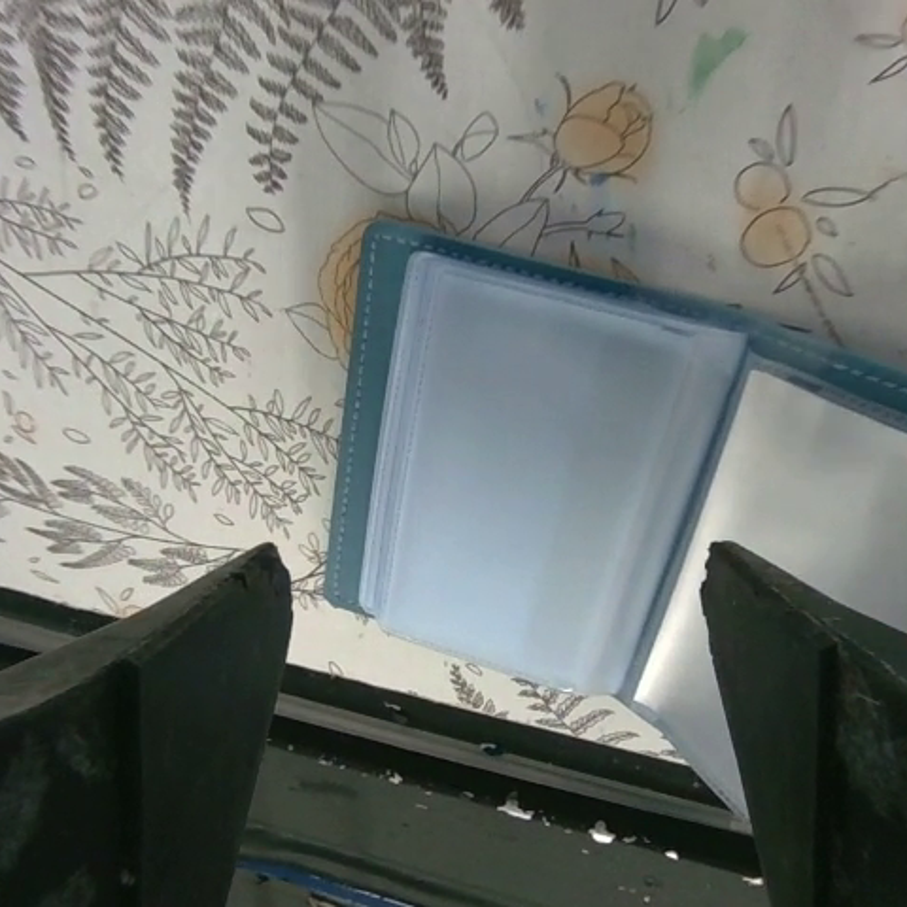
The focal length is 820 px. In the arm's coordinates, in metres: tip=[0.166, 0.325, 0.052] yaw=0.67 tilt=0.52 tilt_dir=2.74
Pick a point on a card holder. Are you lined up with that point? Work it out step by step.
Card holder: at (596, 426)
Going straight down, the gripper lands at: (539, 483)
Offset right in the picture ≈ 0.011 m
Offset up in the picture ≈ 0.014 m
Picture right, in the arm's axes = (cos(yaw), sin(yaw)) = (cos(0.67), sin(0.67)) = (0.784, 0.621)
Picture up, in the arm's axes = (-sin(yaw), cos(yaw)) = (-0.621, 0.784)
Move = offset right × picture right + offset up × picture up = 0.011 × (0.784, 0.621) + 0.014 × (-0.621, 0.784) = (0.000, 0.018) m
Goal = tip + move = (0.166, 0.325) + (0.000, 0.018) = (0.166, 0.343) m
Distance to move = √(0.000² + 0.018²) = 0.018 m
Lined up (within 0.02 m)? 0.018 < 0.02, so yes
